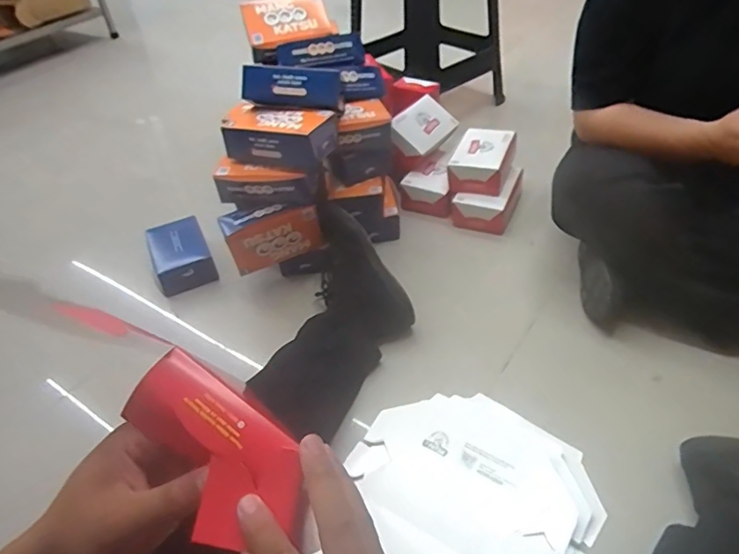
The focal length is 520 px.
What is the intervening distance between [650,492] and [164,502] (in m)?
0.610

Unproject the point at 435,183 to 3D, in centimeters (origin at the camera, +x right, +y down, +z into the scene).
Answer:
(14.7, -20.7, 116.0)

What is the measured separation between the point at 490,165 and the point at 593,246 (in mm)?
303

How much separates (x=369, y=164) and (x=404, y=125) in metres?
0.177

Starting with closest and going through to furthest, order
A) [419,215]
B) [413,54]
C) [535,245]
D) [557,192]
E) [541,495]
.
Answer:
1. [541,495]
2. [557,192]
3. [535,245]
4. [419,215]
5. [413,54]

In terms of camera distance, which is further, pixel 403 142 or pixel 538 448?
pixel 403 142

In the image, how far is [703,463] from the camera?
64.8cm

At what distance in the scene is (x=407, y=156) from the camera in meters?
1.171

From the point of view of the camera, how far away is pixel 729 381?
2.598 ft

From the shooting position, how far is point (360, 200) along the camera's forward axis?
1062 millimetres

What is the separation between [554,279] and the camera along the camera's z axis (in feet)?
3.225

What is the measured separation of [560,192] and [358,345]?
0.434 meters

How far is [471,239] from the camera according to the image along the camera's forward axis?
111.1 centimetres

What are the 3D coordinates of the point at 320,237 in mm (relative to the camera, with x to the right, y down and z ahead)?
(-95, -76, 1020)

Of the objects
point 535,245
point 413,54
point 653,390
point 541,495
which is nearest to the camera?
point 541,495

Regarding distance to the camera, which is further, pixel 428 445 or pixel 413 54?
pixel 413 54

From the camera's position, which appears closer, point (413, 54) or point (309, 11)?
point (309, 11)

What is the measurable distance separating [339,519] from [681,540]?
519mm

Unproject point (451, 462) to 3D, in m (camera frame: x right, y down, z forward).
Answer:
(0.112, 0.253, 0.713)

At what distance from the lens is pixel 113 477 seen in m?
0.322

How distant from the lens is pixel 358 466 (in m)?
0.727

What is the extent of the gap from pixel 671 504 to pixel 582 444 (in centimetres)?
12.8

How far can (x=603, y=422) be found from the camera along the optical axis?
0.763 meters
